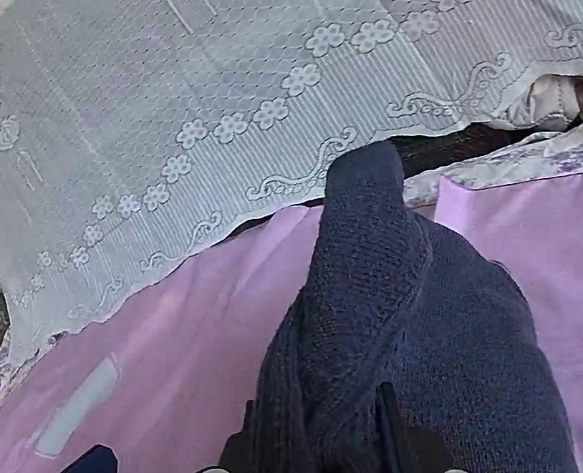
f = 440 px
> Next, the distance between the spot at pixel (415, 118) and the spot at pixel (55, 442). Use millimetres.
around 586 millimetres
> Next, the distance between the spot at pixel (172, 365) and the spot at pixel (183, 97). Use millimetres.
around 375 millimetres
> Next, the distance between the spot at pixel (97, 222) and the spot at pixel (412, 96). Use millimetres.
around 551 millimetres
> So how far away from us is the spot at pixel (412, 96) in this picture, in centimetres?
around 52.9 centimetres
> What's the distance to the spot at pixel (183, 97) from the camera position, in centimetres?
around 60.6 centimetres
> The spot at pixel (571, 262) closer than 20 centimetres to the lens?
no
